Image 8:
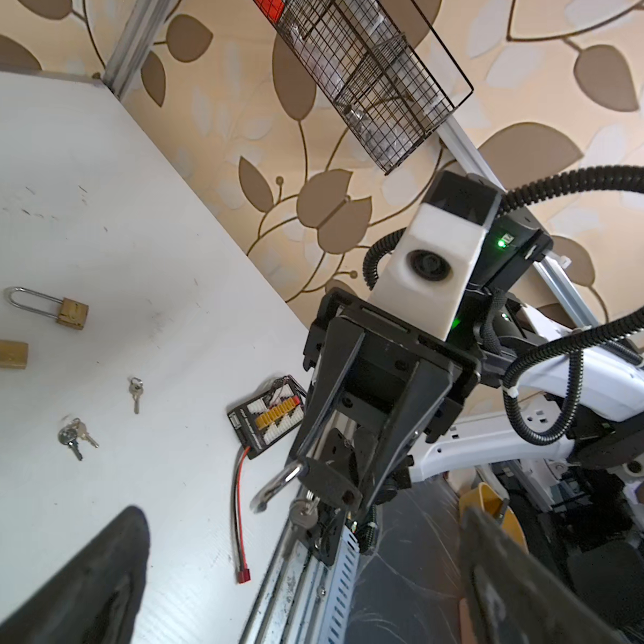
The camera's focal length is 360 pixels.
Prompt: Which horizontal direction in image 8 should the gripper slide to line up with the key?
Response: Left

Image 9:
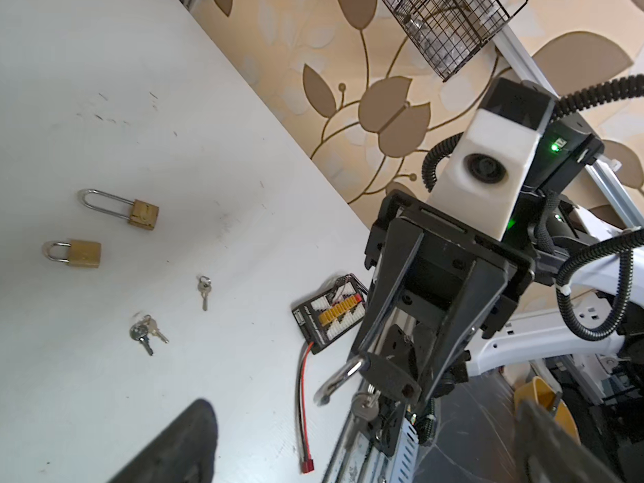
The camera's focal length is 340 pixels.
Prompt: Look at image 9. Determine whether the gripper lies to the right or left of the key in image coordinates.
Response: Right

